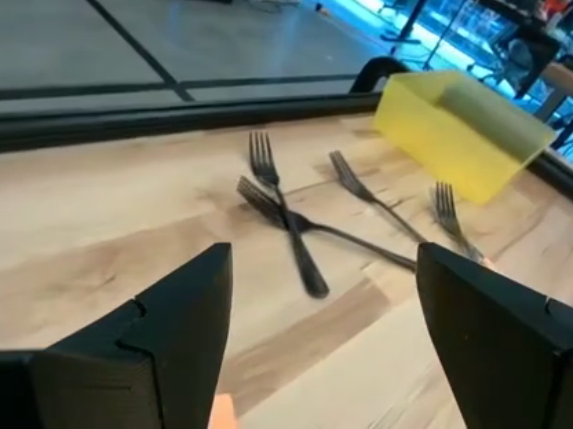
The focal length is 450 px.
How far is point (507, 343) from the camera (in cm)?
7.0
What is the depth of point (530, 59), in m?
3.75
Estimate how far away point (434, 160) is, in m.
0.53
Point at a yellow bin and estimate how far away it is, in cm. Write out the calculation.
Location: (477, 142)
Opposite edges: (387, 82), (518, 170)
Apparent size = sqrt((518 - 387)^2 + (170 - 82)^2) = 158 px
Physical size ≈ 17.8 cm
Depth = focal length * physical size / apparent size = 450 * 17.8 / 158 = 50.7 cm
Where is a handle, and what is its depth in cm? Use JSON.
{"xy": [311, 277], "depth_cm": 32.0}
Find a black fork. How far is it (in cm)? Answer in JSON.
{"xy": [262, 165], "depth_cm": 40.0}
